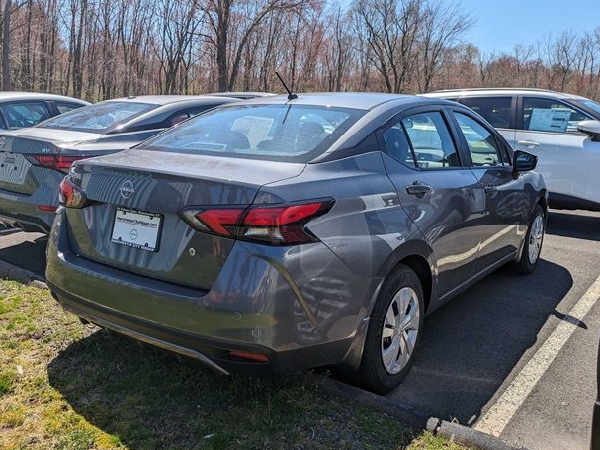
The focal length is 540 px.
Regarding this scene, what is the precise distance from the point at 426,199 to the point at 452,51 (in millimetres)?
36234

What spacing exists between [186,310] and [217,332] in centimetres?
18

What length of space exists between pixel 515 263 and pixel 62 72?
2888cm

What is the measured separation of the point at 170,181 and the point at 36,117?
597 cm

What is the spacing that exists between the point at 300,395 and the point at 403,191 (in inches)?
48.4

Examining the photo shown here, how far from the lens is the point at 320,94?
377 centimetres

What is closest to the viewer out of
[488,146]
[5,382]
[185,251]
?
[185,251]

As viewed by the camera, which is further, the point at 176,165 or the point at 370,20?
the point at 370,20

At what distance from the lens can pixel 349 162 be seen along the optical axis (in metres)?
2.77

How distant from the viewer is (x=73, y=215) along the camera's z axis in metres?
2.88

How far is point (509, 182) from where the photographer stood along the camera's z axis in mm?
4461

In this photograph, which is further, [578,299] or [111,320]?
[578,299]

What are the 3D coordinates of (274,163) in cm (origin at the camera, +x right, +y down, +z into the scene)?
(-13, -30, 265)

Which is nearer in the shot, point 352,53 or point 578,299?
point 578,299

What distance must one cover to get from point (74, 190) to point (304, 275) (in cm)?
139

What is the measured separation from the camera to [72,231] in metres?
2.89

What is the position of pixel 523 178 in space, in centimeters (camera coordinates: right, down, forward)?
(200, -41, 480)

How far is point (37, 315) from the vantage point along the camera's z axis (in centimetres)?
369

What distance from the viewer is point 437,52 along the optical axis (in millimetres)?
35623

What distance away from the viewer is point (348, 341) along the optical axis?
2.60 m

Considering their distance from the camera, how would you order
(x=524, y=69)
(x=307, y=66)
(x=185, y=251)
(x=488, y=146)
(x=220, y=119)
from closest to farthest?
(x=185, y=251), (x=220, y=119), (x=488, y=146), (x=307, y=66), (x=524, y=69)

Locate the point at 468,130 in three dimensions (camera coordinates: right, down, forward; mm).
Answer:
(1304, -736, 4170)

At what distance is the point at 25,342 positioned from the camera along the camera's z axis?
333 cm
